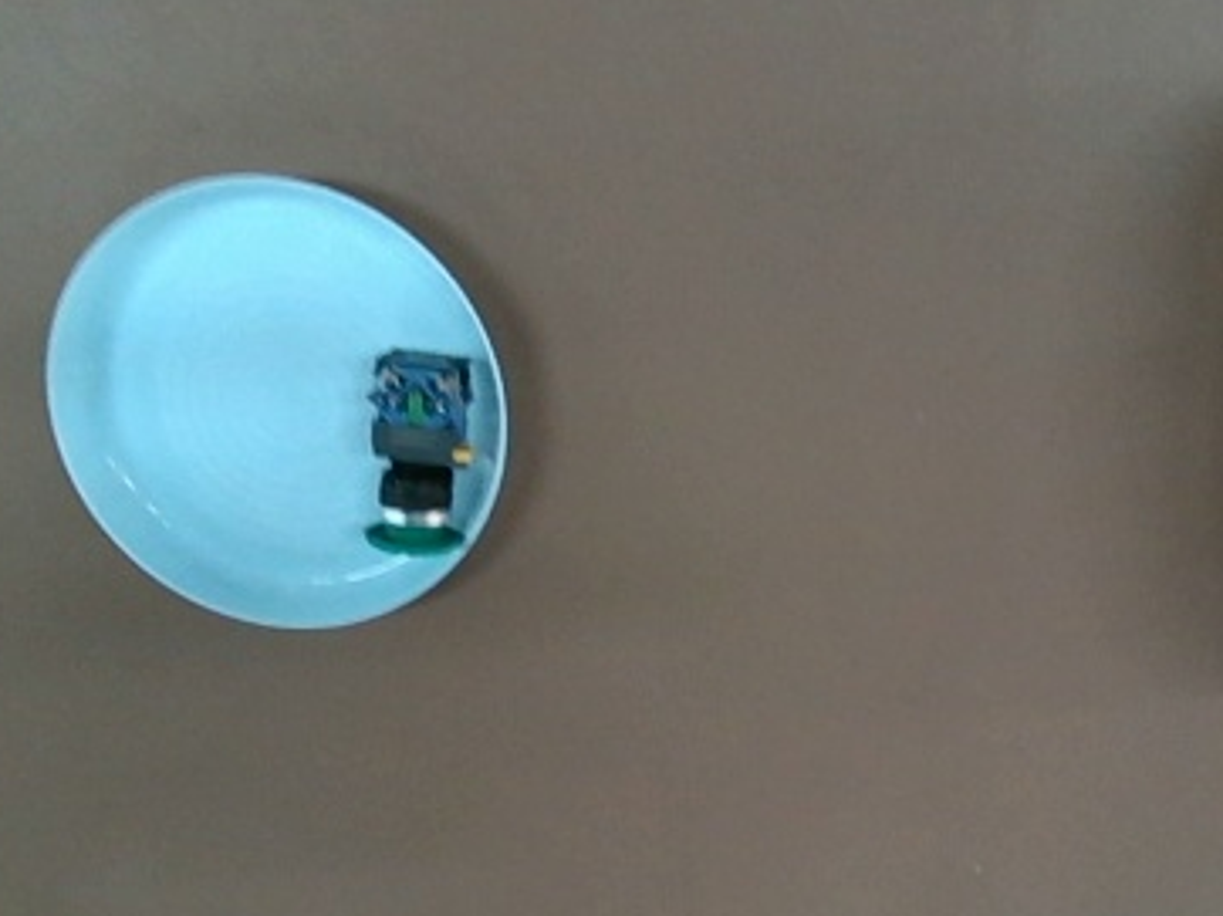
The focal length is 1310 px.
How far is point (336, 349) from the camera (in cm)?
53.0
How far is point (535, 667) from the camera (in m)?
0.575
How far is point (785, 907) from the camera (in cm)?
60.9
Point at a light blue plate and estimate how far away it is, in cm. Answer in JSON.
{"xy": [228, 319], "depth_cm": 52.8}
